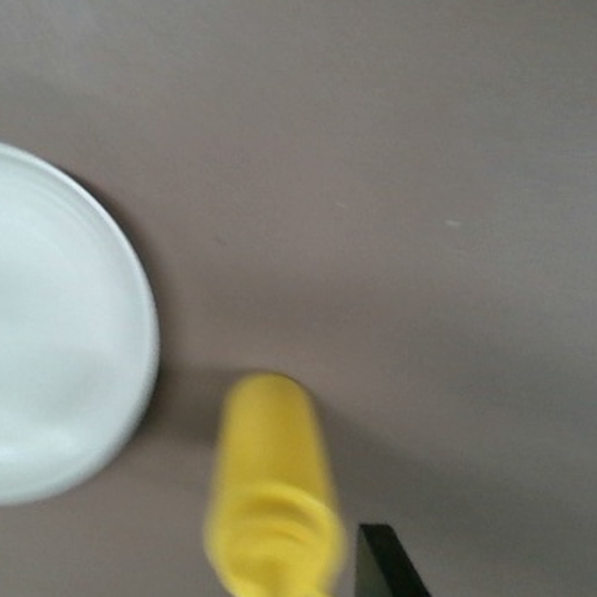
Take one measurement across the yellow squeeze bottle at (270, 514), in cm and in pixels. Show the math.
True size ≈ 5.1 cm
Edges: (205, 526), (334, 504)
Size in the image = √((334 - 205)² + (526 - 504)²) = 131 px
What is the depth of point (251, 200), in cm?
36.2
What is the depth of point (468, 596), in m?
0.401
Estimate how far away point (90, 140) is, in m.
0.361
